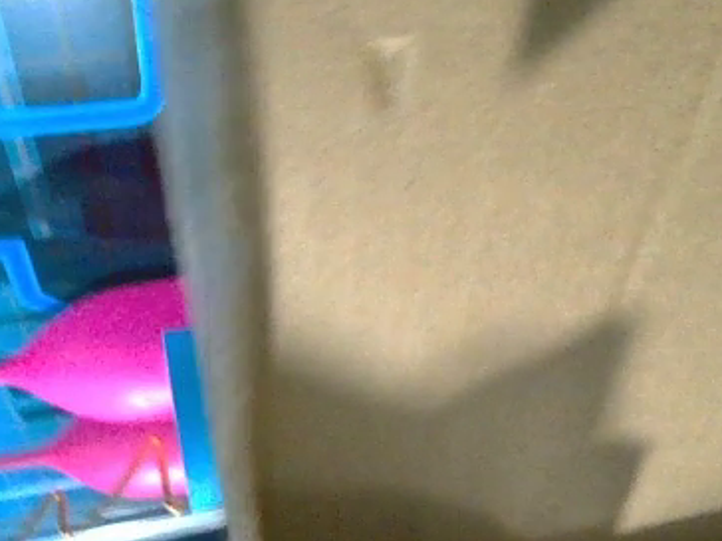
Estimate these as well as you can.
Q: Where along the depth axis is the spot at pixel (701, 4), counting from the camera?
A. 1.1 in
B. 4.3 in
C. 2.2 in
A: B. 4.3 in
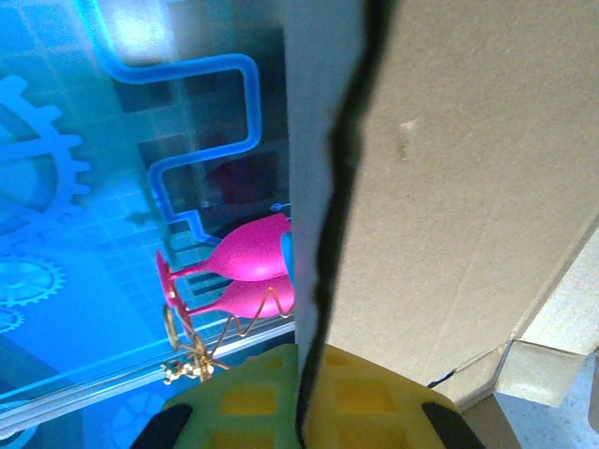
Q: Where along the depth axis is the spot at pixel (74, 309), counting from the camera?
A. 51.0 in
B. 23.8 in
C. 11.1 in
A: B. 23.8 in
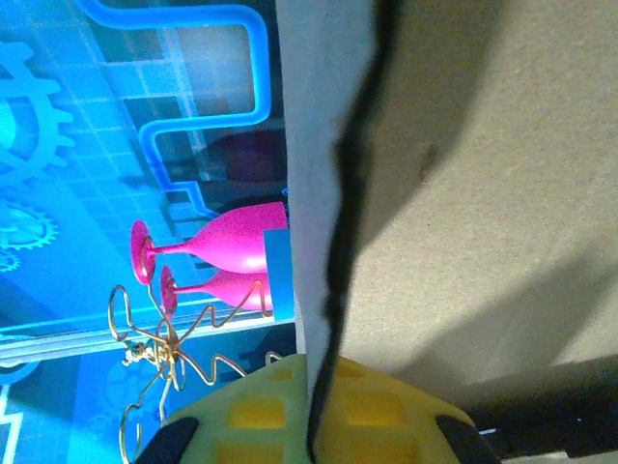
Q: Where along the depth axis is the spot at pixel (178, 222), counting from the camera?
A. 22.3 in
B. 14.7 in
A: A. 22.3 in
